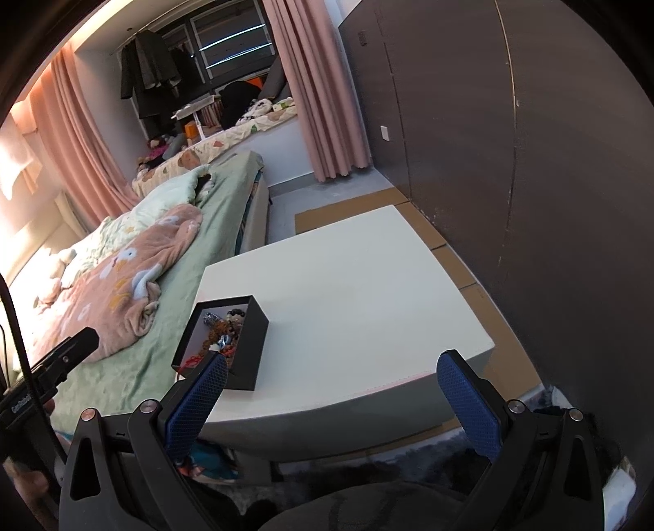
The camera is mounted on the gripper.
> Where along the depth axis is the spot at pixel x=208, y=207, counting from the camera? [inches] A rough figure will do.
34 in, roughly.
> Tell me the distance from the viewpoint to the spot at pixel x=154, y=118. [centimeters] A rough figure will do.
145 cm.
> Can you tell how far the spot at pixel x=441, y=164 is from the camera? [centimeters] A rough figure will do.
Somewhere near 83 cm.
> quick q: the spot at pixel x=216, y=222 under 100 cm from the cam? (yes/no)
yes
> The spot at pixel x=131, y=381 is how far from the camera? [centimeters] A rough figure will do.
It's about 33 cm away.
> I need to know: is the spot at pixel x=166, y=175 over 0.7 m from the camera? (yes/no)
yes
